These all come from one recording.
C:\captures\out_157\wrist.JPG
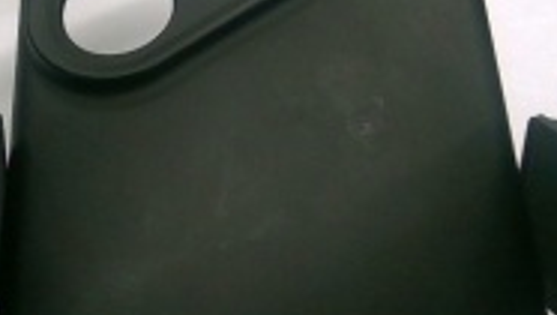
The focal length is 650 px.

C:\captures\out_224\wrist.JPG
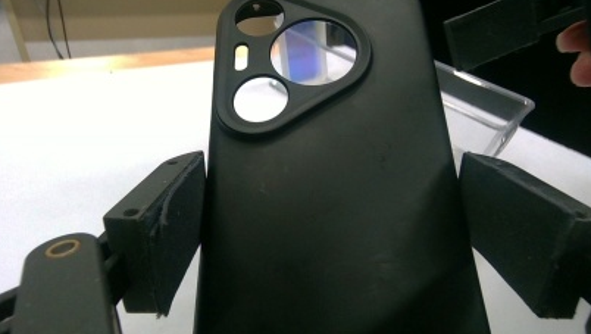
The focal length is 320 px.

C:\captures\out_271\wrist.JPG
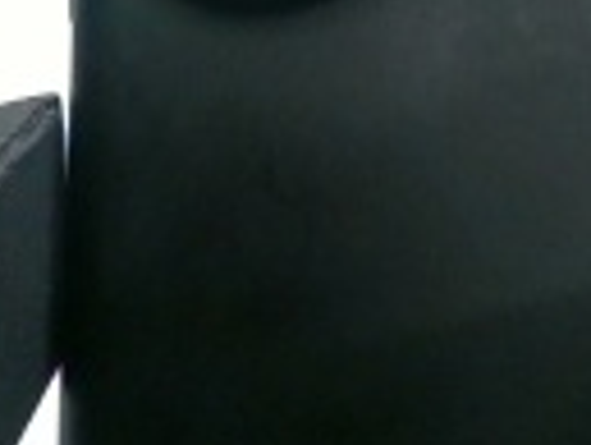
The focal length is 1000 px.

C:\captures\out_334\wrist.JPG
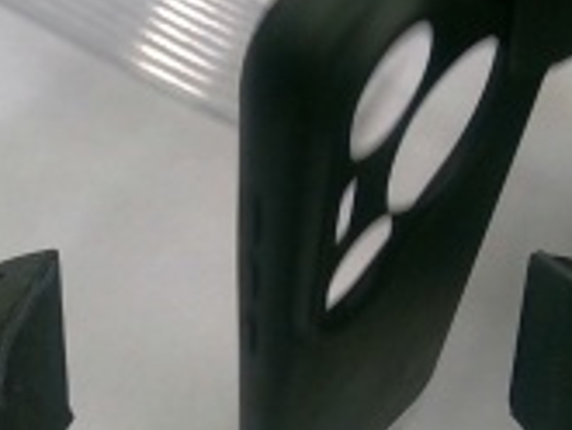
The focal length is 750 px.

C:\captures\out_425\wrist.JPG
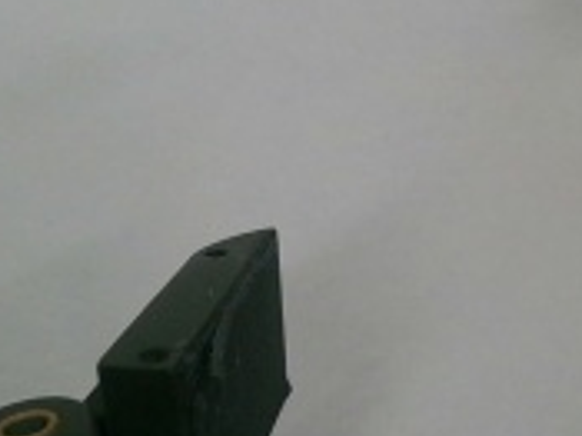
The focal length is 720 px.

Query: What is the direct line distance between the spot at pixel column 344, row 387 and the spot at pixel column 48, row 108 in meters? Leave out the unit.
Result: 0.095
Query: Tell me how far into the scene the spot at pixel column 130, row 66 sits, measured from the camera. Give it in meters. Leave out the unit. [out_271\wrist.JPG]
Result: 0.086
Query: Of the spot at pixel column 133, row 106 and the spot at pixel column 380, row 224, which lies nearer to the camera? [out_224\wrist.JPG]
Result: spot at pixel column 380, row 224
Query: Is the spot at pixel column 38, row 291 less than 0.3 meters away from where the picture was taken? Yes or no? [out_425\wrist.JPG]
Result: yes
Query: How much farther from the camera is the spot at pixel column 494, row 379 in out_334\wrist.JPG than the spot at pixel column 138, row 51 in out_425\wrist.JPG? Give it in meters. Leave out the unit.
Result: 0.090
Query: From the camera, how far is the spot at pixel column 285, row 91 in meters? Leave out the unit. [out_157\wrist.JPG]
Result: 0.090
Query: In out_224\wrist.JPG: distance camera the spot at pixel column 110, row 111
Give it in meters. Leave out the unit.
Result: 0.288
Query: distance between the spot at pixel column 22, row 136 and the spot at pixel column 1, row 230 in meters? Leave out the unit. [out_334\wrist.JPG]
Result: 0.047
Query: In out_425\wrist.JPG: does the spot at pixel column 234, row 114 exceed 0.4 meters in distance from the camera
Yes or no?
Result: no
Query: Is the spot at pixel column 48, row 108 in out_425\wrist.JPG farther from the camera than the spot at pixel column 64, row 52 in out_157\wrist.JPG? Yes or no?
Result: yes
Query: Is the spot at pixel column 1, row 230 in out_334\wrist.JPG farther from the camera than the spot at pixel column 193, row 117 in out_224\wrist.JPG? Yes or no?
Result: no
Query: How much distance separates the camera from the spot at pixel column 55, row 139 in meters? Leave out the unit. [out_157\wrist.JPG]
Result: 0.089
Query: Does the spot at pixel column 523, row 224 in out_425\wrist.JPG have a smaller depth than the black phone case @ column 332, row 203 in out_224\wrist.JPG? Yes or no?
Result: no
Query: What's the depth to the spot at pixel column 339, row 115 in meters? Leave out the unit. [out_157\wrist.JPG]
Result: 0.090
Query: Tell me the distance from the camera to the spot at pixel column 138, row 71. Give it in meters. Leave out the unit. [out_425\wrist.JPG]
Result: 0.194
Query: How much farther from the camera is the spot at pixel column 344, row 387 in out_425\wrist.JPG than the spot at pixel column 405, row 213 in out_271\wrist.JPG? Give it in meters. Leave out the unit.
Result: 0.078
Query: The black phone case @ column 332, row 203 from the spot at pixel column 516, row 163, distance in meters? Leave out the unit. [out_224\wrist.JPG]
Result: 0.337
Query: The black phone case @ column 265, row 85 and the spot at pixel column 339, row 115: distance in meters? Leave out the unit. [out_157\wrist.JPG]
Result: 0.011
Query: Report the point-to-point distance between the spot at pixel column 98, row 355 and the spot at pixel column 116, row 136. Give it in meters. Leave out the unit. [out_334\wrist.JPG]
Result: 0.100
